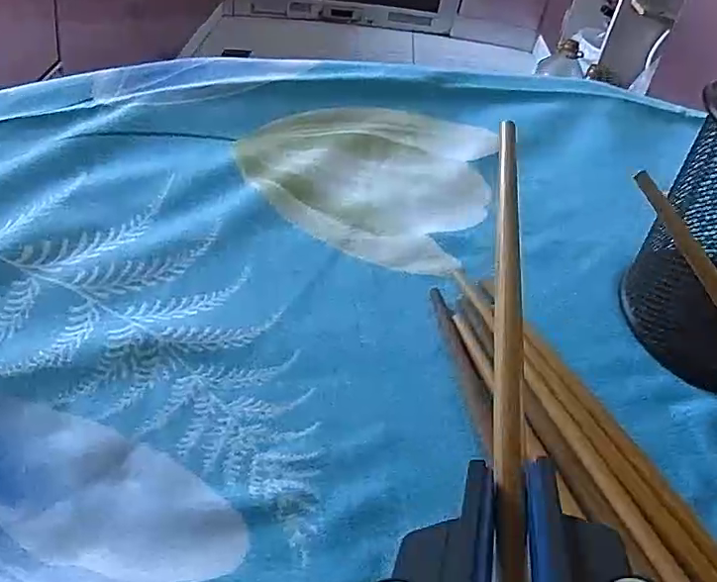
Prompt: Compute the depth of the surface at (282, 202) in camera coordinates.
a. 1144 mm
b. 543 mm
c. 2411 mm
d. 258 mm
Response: d.

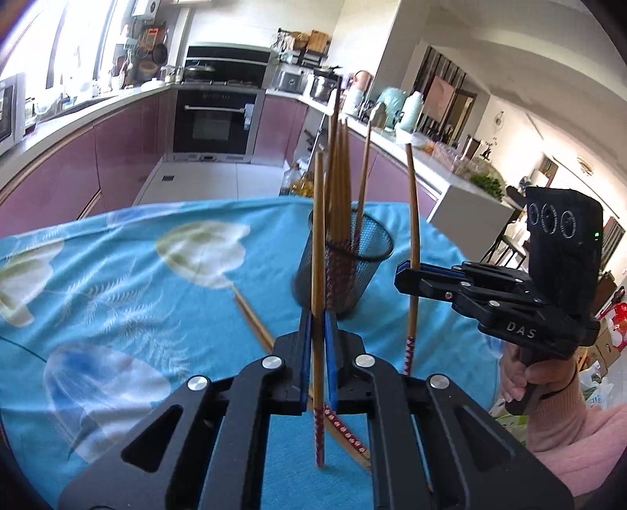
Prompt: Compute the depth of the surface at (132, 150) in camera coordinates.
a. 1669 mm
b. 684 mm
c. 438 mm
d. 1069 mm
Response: d.

